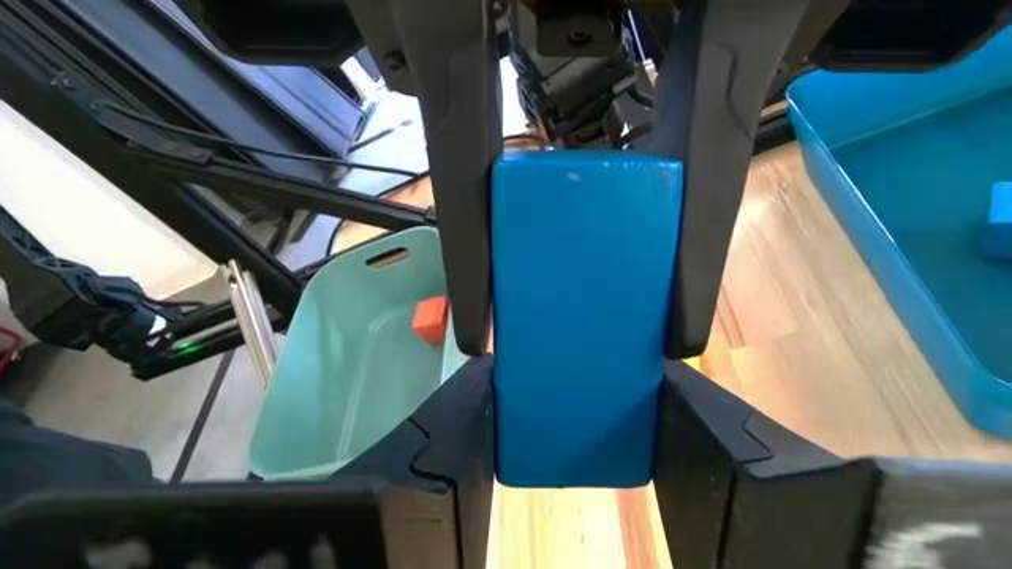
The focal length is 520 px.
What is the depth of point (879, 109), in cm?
37.2
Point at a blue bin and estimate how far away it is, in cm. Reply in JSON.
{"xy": [905, 133], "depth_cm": 37.0}
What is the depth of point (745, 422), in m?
0.07
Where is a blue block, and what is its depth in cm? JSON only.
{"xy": [585, 203], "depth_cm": 8.1}
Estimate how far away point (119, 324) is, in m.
0.61
